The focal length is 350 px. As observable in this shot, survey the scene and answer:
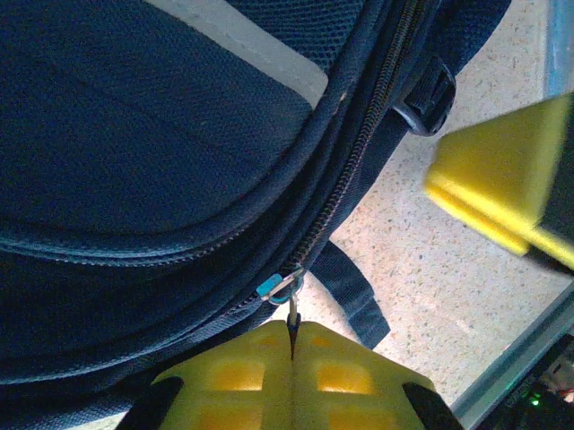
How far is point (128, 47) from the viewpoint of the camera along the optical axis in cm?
9.1

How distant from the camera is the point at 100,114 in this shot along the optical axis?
91 mm

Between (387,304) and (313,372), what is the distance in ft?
0.639

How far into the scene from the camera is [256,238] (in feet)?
0.391

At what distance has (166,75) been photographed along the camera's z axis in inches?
3.74

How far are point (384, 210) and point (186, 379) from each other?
190mm

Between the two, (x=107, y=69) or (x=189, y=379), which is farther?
(x=107, y=69)

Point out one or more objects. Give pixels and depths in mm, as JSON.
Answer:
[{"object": "backpack", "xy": [134, 134], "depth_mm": 94}]

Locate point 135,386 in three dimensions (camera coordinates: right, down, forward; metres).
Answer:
(-0.055, 0.062, 0.125)

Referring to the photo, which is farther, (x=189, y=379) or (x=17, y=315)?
(x=17, y=315)

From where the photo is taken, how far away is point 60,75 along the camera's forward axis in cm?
8.6

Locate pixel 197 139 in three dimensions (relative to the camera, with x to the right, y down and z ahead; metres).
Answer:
(-0.026, -0.022, 0.100)

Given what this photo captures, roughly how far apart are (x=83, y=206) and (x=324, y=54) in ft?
0.276

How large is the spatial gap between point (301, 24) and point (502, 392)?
1.312 ft

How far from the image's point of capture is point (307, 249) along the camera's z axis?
123 millimetres

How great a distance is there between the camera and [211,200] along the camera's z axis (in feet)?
0.334

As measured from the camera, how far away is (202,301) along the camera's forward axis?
4.50 inches

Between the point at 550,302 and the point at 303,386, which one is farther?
the point at 550,302
